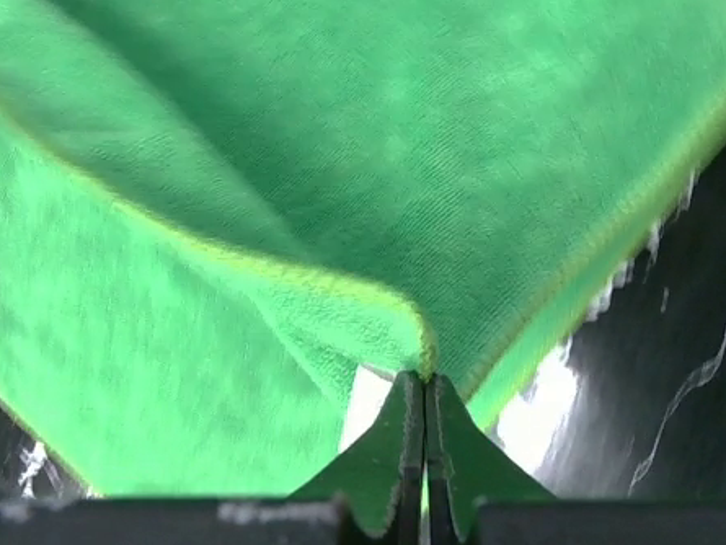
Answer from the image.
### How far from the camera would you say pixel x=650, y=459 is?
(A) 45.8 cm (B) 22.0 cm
(B)

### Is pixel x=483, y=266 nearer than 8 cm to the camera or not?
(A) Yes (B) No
(B)

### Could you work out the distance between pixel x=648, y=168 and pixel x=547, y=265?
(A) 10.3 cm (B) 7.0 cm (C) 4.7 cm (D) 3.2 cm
(C)

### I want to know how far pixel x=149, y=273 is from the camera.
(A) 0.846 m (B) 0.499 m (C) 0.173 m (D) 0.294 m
(D)

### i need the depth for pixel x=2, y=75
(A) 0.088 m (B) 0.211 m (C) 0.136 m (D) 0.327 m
(B)

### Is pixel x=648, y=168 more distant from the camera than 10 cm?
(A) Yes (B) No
(A)

